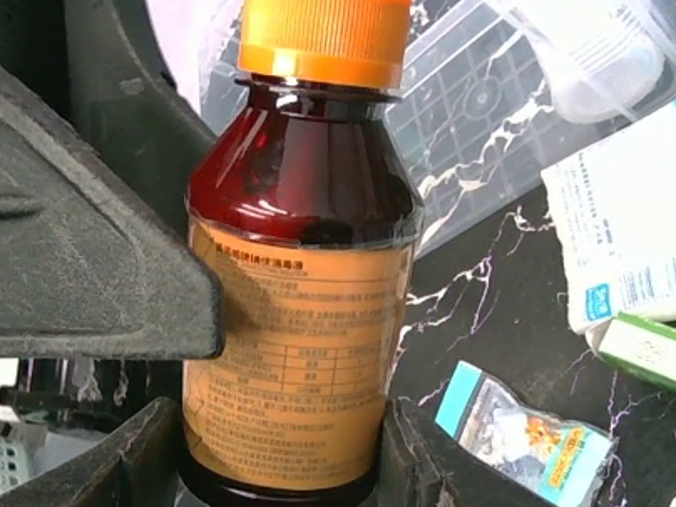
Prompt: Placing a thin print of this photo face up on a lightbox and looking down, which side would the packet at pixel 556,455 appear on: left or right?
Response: right

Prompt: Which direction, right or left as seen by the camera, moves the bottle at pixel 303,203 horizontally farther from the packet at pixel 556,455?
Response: left

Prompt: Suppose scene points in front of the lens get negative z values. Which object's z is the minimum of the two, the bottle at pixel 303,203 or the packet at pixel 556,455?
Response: the packet

